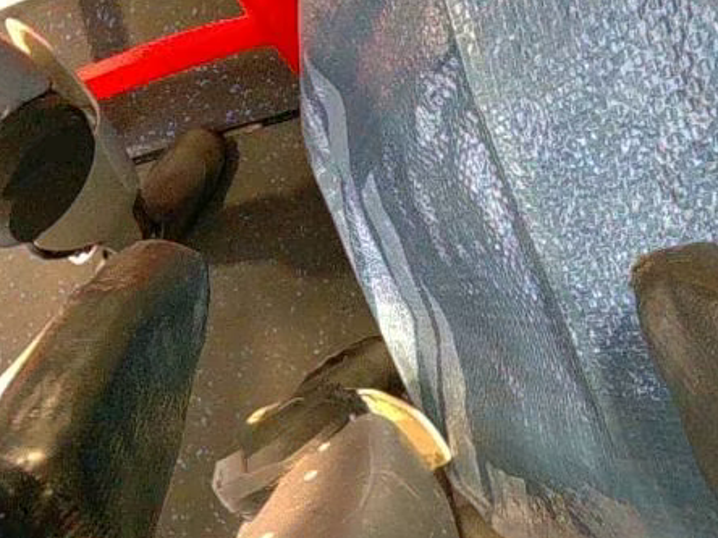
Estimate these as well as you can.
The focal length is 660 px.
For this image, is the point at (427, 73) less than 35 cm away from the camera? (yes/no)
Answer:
Yes
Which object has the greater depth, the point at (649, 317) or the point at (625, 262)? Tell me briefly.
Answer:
the point at (625, 262)
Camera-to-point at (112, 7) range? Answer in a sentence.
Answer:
I'd estimate 76.8 cm.
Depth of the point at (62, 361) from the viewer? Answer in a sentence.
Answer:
It's 6.3 cm away.
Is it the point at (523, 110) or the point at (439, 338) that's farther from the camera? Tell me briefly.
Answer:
the point at (439, 338)
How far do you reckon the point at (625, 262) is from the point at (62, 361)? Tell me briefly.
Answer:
Roughly 12.0 cm in a straight line.
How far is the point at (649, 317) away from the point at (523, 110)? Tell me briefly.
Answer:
~7.5 cm
